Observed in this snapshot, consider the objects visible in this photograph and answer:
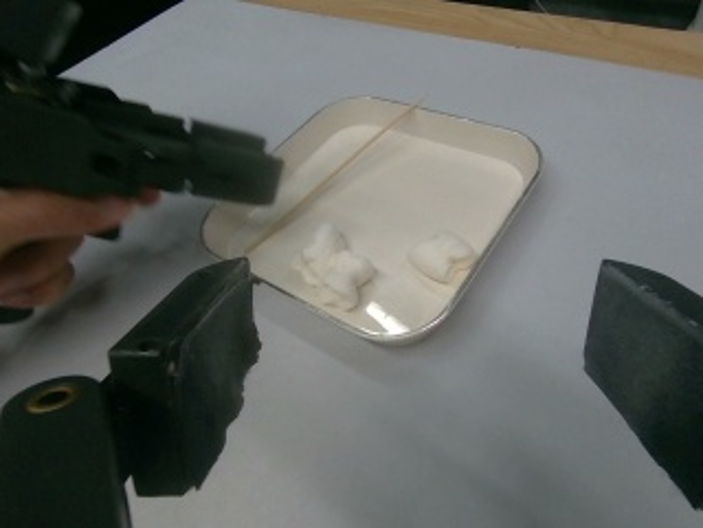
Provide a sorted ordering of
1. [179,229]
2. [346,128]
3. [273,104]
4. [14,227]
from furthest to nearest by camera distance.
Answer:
[273,104]
[346,128]
[179,229]
[14,227]

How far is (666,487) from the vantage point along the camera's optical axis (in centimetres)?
15.7

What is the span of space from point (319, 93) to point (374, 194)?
130 millimetres

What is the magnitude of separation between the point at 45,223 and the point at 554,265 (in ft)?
0.725

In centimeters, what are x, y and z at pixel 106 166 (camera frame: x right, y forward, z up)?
(-9.2, 18.4, 3.7)

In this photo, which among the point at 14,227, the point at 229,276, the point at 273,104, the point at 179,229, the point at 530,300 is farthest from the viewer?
the point at 273,104

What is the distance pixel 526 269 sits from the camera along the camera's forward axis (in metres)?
0.226

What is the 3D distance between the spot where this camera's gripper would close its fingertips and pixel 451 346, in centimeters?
10.5

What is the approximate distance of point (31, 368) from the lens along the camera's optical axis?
25.0cm

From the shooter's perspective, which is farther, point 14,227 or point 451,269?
point 451,269

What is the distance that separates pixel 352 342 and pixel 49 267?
0.138 m

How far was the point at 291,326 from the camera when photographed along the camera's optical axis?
0.233 meters

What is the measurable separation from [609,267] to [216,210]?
223mm

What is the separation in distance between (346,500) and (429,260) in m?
0.111

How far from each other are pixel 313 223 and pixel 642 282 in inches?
8.07

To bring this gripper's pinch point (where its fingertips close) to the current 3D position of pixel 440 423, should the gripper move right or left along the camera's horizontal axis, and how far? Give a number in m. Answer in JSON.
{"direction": "right", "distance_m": 0.022}

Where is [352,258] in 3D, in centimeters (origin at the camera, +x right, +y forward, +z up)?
(0.1, 23.2, 0.3)

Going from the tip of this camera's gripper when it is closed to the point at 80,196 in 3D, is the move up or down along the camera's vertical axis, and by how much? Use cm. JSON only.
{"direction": "up", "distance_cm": 3.3}

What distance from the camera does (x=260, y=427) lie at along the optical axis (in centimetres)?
20.3

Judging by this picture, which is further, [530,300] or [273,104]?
[273,104]

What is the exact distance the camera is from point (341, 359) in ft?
0.707

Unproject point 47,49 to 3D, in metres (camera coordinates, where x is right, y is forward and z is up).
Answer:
(-0.116, 0.186, 0.082)

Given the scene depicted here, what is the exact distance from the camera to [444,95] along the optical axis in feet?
1.086

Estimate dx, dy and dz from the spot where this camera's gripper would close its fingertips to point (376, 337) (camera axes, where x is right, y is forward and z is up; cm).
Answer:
(-0.3, 8.9, -2.4)

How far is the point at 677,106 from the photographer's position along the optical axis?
0.277m

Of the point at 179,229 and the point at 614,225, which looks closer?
the point at 614,225

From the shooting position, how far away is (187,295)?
8.2 centimetres
